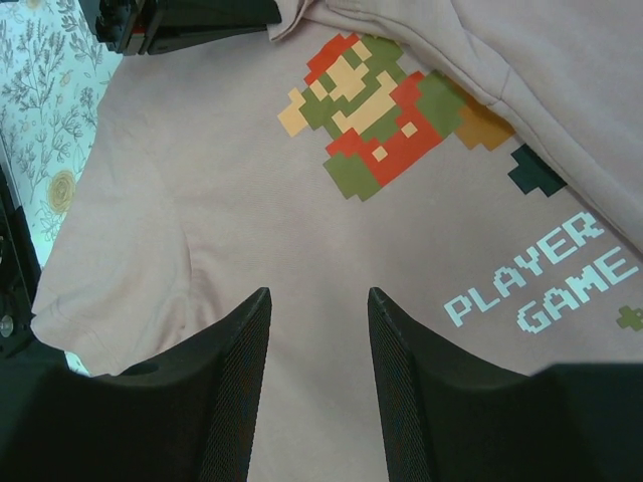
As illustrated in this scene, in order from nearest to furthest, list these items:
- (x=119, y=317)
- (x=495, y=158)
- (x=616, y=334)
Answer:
(x=616, y=334) < (x=495, y=158) < (x=119, y=317)

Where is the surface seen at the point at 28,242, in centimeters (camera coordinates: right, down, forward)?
(-27.2, -0.3, 36.3)

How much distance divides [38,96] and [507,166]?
42.3 centimetres

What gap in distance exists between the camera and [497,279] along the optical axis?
0.192 meters

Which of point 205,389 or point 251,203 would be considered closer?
point 205,389

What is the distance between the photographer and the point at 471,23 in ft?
0.684

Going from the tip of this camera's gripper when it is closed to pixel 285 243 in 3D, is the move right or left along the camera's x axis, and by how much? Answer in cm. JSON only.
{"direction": "left", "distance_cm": 2.1}

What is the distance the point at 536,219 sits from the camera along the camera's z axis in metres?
0.188

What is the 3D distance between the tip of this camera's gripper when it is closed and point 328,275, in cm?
8.1

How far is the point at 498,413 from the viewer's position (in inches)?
1.79

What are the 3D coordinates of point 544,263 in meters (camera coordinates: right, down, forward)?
(0.105, 0.009, 0.185)

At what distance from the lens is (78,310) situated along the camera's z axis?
0.320 meters

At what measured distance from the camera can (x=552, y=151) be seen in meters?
0.179

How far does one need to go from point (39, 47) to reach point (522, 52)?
43.6 cm

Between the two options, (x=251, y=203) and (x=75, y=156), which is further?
(x=75, y=156)

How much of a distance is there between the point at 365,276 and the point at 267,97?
13.6 centimetres

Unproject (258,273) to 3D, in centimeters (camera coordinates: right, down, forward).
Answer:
(-4.0, 1.8, 25.1)

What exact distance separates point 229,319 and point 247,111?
0.195 meters

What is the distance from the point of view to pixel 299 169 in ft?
0.802

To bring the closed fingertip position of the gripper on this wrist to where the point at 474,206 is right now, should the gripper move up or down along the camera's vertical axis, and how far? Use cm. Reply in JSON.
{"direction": "up", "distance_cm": 3.9}

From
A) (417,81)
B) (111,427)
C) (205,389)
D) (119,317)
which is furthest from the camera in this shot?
(119,317)

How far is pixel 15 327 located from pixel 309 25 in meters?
0.356

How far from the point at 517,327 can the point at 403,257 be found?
65 millimetres

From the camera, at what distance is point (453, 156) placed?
206 mm

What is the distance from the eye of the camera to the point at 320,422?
0.225 meters

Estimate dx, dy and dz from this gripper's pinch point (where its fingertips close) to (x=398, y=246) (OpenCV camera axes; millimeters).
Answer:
(43, -19, 66)

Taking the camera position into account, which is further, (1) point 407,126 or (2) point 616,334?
(1) point 407,126
